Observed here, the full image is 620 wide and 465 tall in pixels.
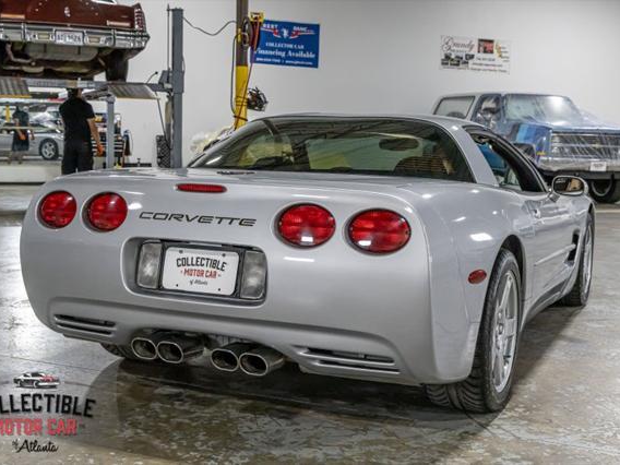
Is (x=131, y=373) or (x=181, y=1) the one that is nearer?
(x=131, y=373)

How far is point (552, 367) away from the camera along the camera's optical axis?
3.64 metres

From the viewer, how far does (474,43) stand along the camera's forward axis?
1843 cm

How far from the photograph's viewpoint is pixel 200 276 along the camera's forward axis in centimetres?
259

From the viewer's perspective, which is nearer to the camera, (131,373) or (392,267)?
(392,267)

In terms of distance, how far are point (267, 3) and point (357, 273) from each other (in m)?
15.3

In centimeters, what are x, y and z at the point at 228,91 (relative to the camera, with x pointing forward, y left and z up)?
(1645, 160, 279)

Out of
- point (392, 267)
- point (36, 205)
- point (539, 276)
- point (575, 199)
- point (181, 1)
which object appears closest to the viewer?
point (392, 267)

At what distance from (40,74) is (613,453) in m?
8.44

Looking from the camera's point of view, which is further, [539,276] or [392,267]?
[539,276]

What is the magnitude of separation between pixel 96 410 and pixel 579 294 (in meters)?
3.10

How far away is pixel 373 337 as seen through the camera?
2451 millimetres

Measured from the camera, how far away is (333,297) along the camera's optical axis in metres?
2.42

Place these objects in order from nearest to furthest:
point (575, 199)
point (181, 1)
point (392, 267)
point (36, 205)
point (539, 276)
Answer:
point (392, 267) < point (36, 205) < point (539, 276) < point (575, 199) < point (181, 1)

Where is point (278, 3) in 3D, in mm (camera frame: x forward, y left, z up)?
(17030, 635, 4665)

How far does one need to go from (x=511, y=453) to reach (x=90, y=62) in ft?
26.5

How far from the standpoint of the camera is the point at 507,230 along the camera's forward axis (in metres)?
2.95

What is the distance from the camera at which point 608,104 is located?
64.2 feet

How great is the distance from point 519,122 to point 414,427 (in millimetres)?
11029

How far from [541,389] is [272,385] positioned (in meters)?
1.07

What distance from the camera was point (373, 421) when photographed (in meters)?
2.83

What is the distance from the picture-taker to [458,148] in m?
3.26

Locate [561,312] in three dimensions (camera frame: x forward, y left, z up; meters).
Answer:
(4.83, -1.46, -0.46)
